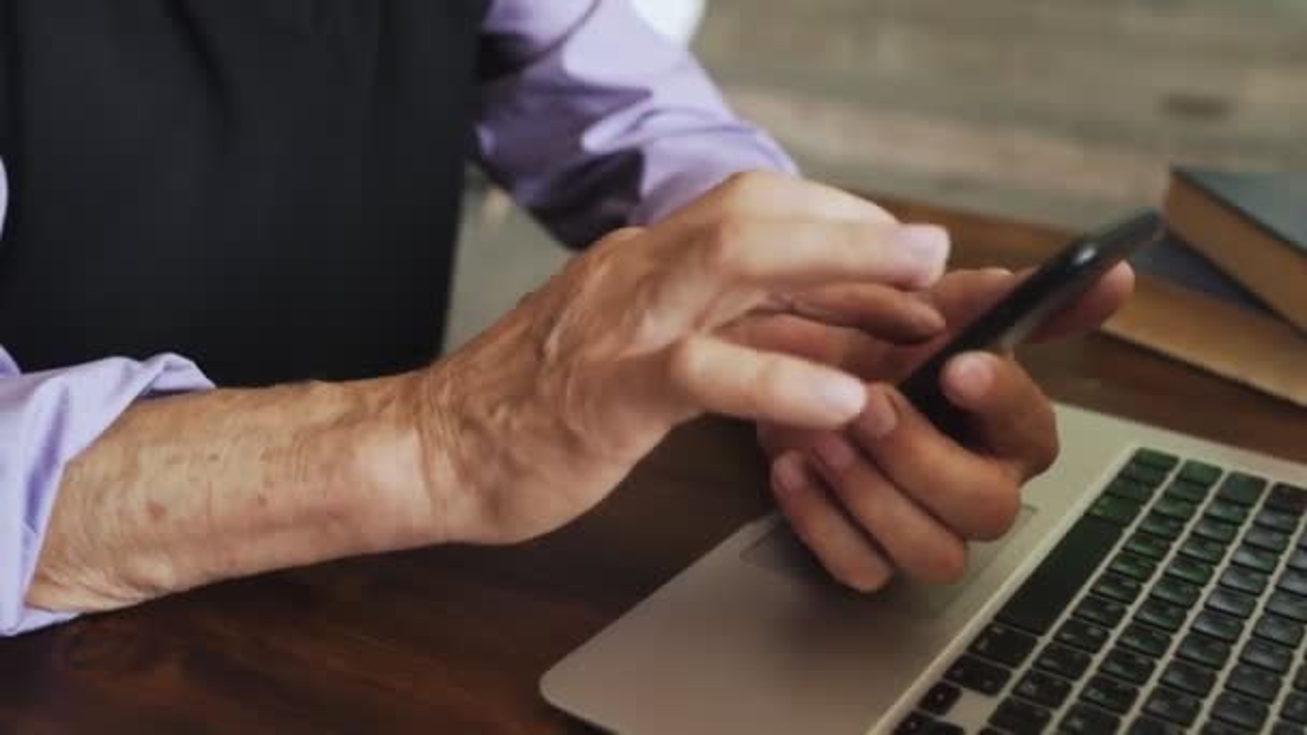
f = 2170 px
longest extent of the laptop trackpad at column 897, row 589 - 9.6 cm.
